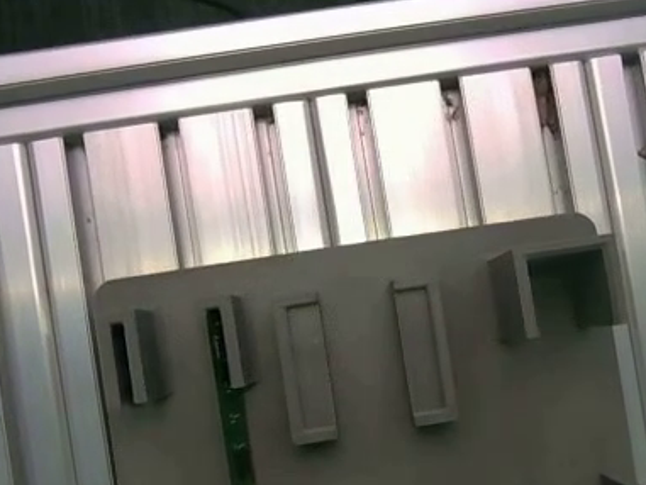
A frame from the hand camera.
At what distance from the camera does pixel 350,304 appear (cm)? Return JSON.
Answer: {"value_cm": 26.9}
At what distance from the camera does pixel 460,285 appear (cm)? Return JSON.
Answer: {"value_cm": 26.9}
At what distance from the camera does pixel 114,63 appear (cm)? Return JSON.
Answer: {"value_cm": 29.5}
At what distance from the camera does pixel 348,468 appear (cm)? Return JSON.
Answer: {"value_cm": 26.0}
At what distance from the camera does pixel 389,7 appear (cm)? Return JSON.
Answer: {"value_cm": 29.2}
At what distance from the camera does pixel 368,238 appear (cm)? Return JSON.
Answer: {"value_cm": 28.2}
